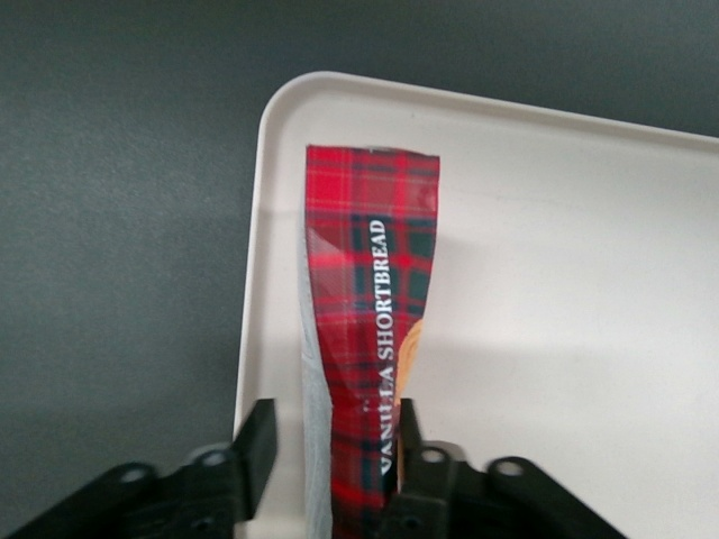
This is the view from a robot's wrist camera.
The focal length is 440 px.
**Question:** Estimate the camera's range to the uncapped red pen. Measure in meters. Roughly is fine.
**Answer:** not in this picture

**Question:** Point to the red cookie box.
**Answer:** column 371, row 336

